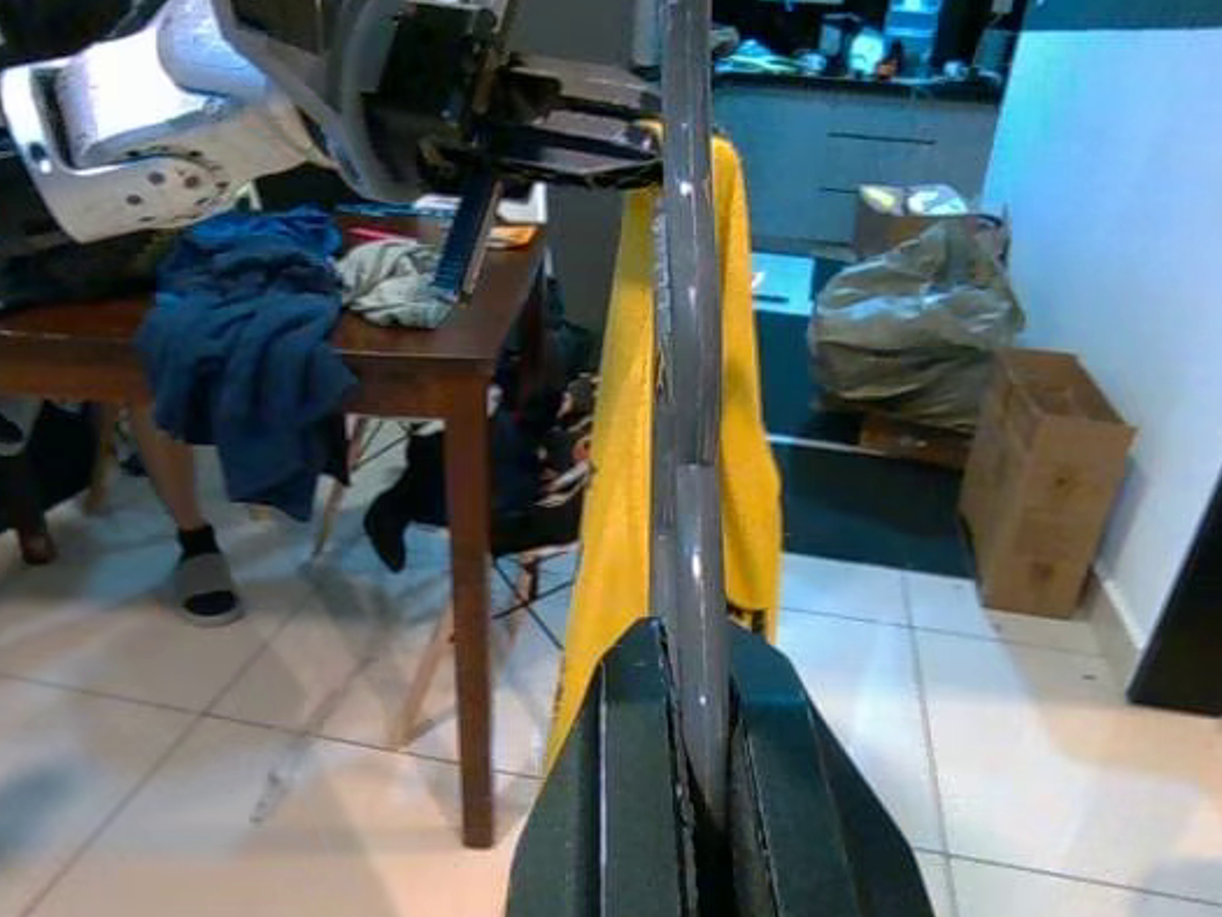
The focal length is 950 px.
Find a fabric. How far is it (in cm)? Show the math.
Position in the image: (247, 375)
Opposite edges: (150, 378), (340, 359)
Span in the image = √((340 − 150)² + (378 − 359)²) = 191 px
True span ≈ 18.5 cm
Distance from the camera = focal length × true span / span in the image = 950 × 18.5 / 191 = 92.0 cm
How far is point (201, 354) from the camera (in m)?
0.90
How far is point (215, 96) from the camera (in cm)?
30.6
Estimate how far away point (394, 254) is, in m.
1.07
